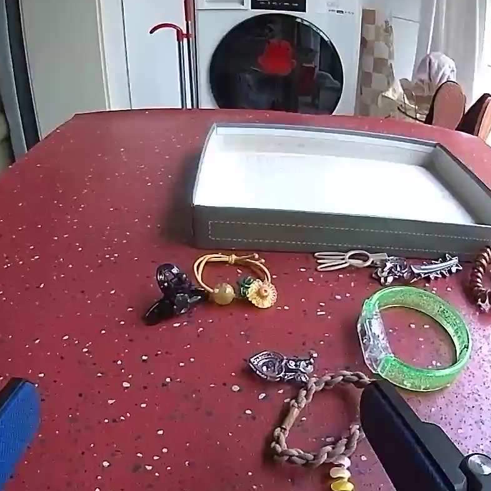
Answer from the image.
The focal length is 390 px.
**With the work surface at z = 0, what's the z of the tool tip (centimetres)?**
The fingertips are 6.0 cm off the work surface.

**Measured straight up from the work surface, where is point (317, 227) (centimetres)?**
Point (317, 227) is 2.2 cm above the work surface.

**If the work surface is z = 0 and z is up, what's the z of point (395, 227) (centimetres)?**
Point (395, 227) is 2.6 cm above the work surface.

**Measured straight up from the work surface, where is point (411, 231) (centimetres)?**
Point (411, 231) is 2.3 cm above the work surface.

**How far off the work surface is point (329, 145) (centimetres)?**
Relative to the work surface, the height of point (329, 145) is 1.5 cm.

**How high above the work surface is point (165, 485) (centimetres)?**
Measured up from the work surface, point (165, 485) is at 0.0 cm.

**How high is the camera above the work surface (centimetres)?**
The lens's height over the work surface is 16.7 cm.

